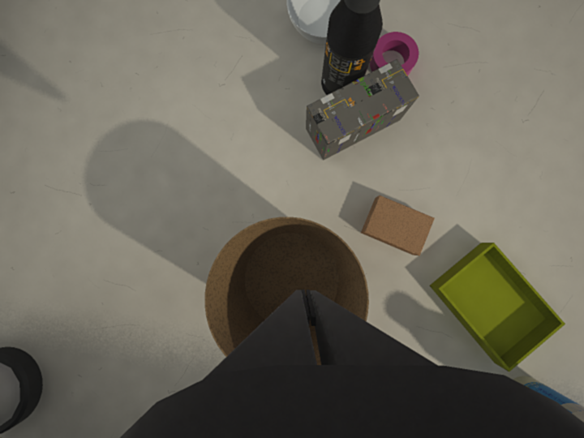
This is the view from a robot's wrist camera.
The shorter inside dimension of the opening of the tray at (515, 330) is 7.3 cm.
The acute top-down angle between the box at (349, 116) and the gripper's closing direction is 28°.
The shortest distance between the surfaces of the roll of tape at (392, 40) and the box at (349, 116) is 1.0 cm.
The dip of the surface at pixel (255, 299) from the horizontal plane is 0°.
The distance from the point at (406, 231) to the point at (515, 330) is 16.7 cm.
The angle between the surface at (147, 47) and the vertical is 90°.
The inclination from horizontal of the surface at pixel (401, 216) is 0°.
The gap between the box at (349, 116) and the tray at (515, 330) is 17.3 cm.
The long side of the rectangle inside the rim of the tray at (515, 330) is 10.4 cm.
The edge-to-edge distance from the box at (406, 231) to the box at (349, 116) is 6.9 cm.
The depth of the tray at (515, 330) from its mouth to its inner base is 2.1 cm.
